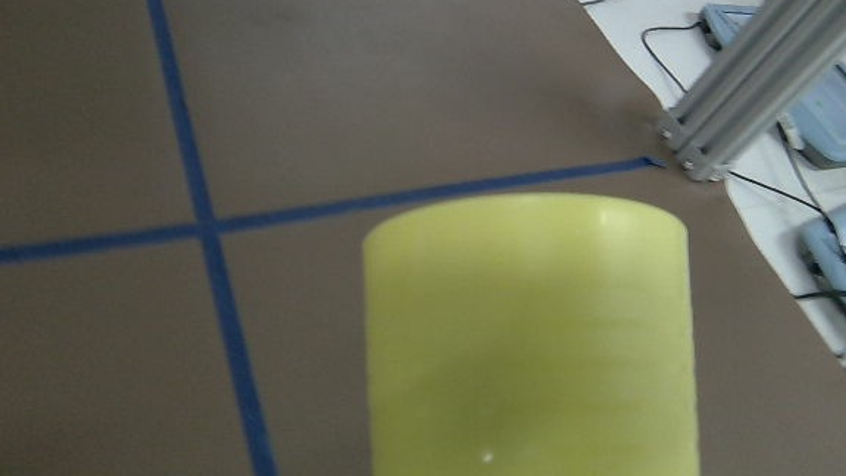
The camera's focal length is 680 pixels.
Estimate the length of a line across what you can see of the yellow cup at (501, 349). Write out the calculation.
Actual span ~ 6.2 cm
Edge pixels: (367, 353), (692, 344)
Apparent span = sqrt((692 - 367)**2 + (353 - 344)**2) = 325 px
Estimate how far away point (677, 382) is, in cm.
12.3
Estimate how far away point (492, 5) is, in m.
0.623
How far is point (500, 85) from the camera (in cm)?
54.7
